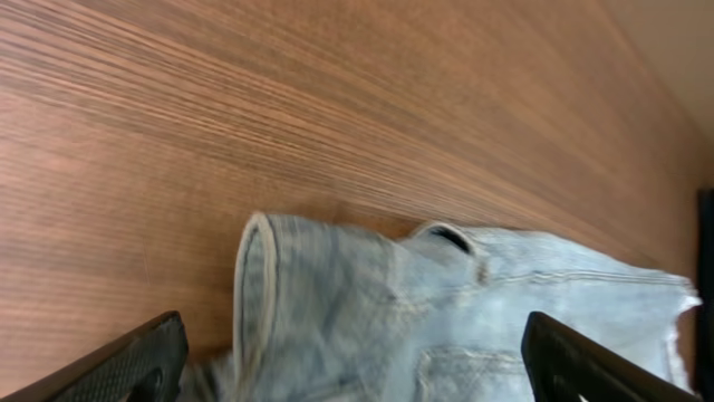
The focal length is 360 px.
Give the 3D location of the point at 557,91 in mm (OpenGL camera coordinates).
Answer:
(171, 95, -309)

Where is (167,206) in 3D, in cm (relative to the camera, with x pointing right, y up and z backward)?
(-7.3, -0.1, -13.7)

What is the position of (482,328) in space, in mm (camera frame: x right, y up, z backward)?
(79, -80, -229)

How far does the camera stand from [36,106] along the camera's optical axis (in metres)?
0.117

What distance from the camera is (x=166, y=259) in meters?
0.136

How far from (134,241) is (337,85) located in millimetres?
115

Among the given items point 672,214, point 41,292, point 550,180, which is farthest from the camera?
point 672,214

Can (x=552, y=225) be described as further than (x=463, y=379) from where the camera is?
Yes

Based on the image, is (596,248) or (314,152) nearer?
(314,152)

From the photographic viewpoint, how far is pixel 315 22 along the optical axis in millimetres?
178

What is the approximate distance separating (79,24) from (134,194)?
62mm

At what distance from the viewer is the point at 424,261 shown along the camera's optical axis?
0.197 m

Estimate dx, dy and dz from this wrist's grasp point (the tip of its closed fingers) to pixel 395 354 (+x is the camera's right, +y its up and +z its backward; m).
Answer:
(0.020, -0.045, -0.092)

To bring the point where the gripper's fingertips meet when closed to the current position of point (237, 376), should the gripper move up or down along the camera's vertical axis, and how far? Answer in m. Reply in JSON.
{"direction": "down", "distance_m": 0.035}

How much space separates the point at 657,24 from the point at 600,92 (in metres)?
0.106

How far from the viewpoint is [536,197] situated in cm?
28.2

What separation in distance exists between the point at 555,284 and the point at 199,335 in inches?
10.10

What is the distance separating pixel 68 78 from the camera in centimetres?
12.2

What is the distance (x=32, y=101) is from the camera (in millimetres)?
117

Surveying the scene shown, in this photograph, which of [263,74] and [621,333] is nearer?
[263,74]

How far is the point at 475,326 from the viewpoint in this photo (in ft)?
0.741

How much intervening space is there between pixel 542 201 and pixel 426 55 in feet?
0.503

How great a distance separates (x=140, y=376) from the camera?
7.6cm

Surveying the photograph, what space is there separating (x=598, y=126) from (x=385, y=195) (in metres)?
0.278

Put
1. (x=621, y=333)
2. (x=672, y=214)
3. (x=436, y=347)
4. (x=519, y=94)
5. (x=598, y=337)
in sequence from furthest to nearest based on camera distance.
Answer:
1. (x=672, y=214)
2. (x=621, y=333)
3. (x=598, y=337)
4. (x=519, y=94)
5. (x=436, y=347)

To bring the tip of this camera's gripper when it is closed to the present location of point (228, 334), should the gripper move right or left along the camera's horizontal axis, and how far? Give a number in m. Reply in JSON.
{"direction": "left", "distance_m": 0.052}

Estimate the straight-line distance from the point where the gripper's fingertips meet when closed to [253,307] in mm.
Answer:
64
